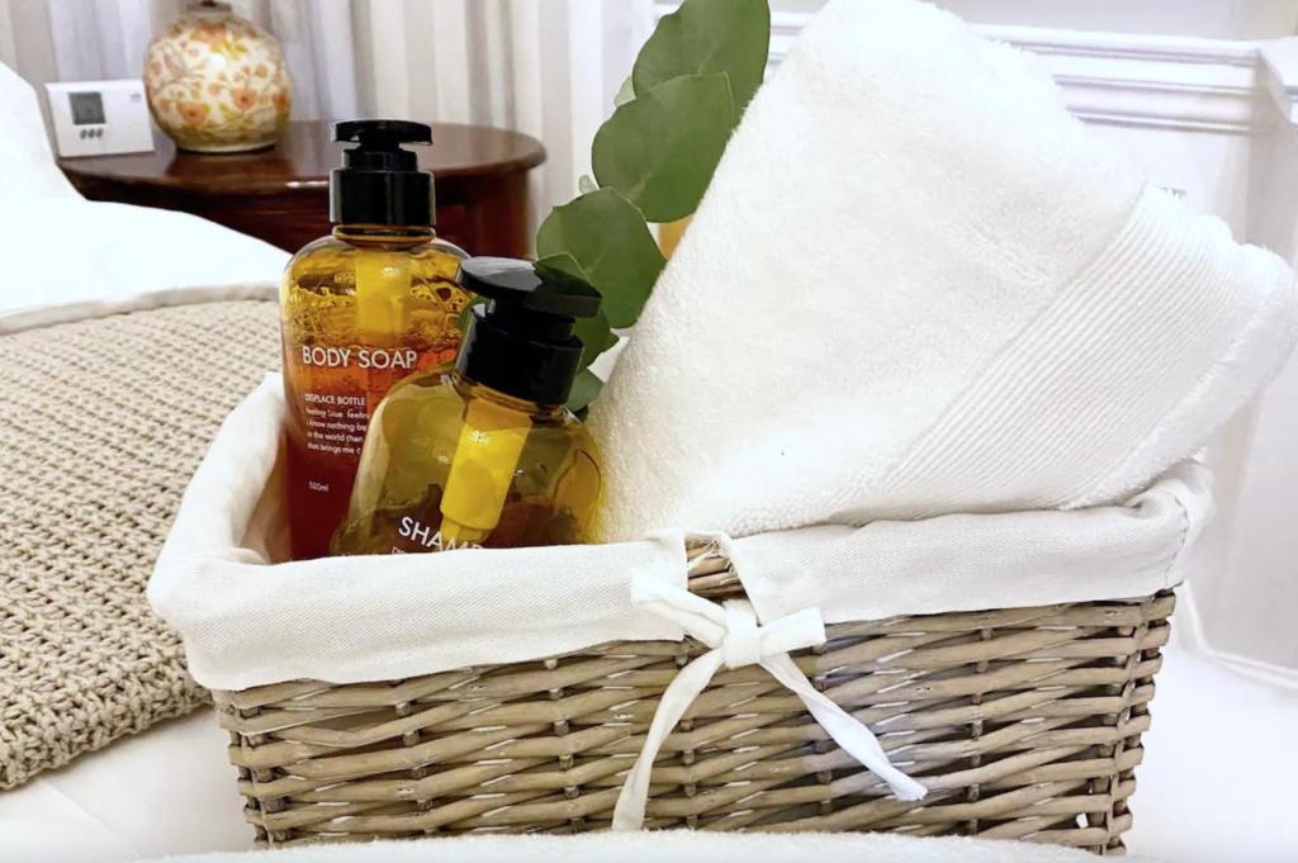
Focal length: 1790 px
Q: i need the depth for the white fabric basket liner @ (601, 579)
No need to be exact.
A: 66 cm.
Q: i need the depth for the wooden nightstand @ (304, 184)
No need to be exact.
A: 166 cm.
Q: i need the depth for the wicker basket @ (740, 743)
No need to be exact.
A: 70 cm.
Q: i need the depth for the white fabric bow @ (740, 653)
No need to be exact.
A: 67 cm.
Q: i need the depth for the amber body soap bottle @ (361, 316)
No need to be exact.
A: 79 cm.
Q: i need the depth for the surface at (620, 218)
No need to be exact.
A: 77 cm.
